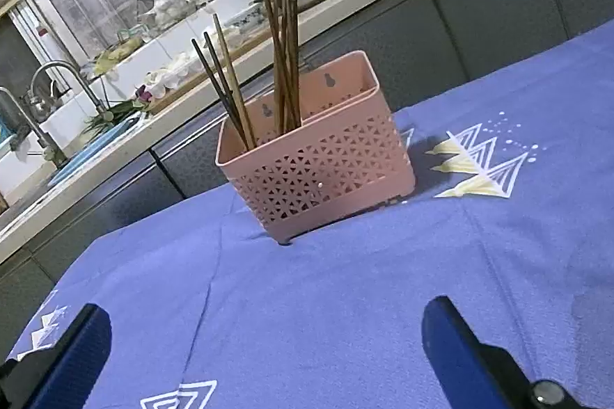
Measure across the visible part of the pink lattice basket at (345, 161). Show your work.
Actual size ~ 15.6 cm
Edges: (233, 183), (392, 117)
Size in pixels = sqrt((392 - 233)**2 + (183 - 117)**2) = 172 px
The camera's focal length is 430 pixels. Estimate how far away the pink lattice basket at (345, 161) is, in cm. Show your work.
Distance = focal length * actual size / size in pixels = 430 * 15.6 / 172 = 39.0 cm
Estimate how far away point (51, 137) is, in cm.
127.5
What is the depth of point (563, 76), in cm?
38.6
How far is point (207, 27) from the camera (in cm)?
123.7
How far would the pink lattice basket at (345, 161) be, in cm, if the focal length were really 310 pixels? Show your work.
Distance = focal length * actual size / size in pixels = 310 * 15.6 / 172 = 28.1 cm
